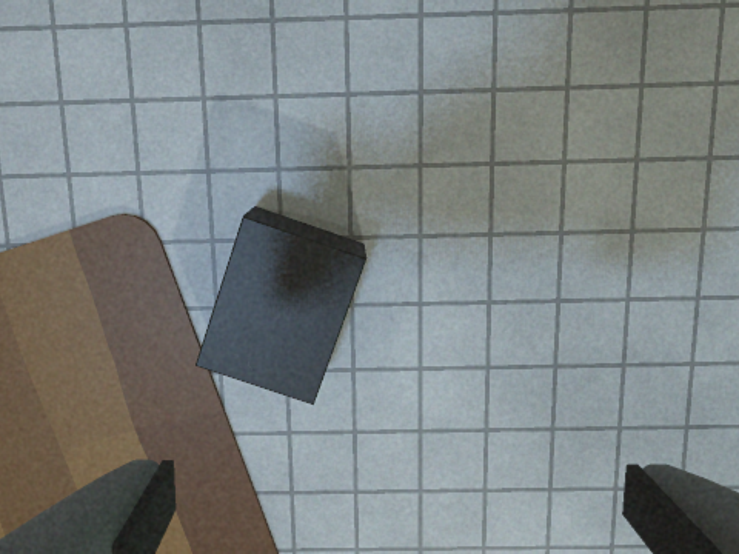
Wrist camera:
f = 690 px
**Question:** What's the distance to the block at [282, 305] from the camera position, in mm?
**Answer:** 204 mm from the camera.

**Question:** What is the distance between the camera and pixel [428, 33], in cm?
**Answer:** Close to 22 cm.

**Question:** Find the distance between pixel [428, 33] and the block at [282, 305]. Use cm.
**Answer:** Around 10 cm, point to point.

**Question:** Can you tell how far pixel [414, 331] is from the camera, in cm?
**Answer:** 24 cm, roughly.

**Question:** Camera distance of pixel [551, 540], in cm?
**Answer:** Looks like 26 cm.

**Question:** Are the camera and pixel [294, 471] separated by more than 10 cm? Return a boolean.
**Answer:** true

